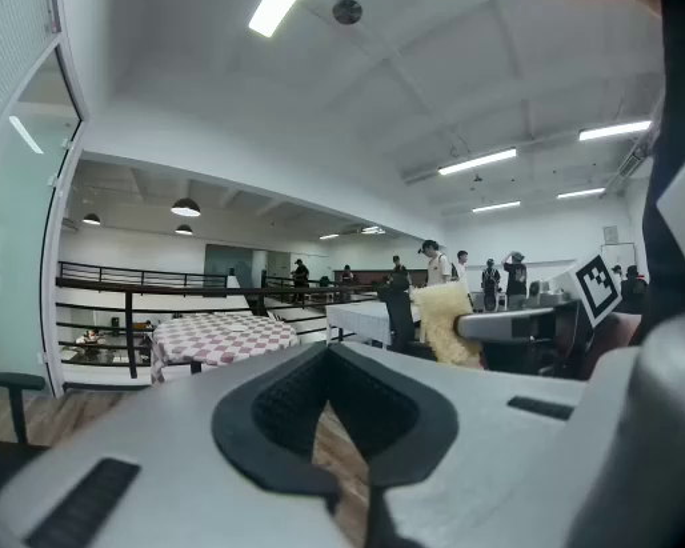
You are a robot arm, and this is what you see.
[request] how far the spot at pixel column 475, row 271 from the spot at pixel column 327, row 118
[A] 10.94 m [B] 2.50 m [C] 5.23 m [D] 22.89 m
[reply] C
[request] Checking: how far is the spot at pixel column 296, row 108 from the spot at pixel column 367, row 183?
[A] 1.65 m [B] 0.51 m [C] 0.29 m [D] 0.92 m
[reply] A
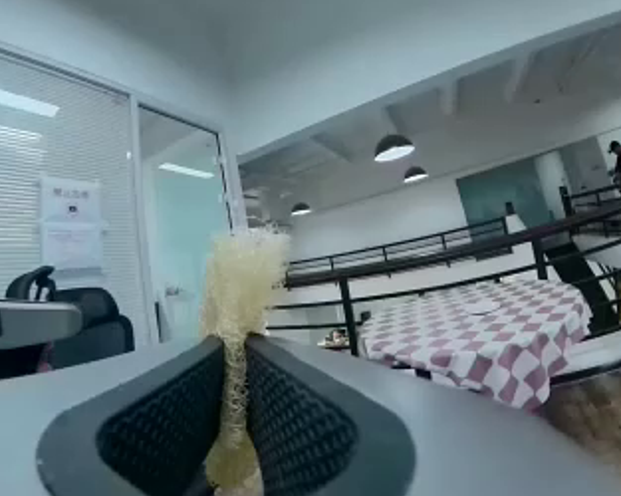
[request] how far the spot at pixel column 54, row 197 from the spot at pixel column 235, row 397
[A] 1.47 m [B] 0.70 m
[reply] A
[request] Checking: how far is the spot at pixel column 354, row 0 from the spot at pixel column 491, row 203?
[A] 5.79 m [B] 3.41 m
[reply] A
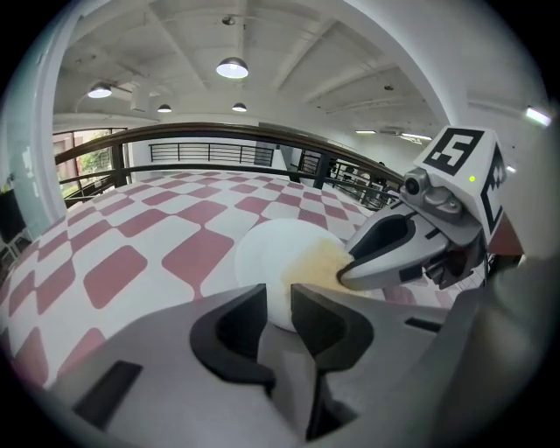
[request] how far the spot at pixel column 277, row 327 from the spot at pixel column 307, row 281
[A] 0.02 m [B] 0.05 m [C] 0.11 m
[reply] B
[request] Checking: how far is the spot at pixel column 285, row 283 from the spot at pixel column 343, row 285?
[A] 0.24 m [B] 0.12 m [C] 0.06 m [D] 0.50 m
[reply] C
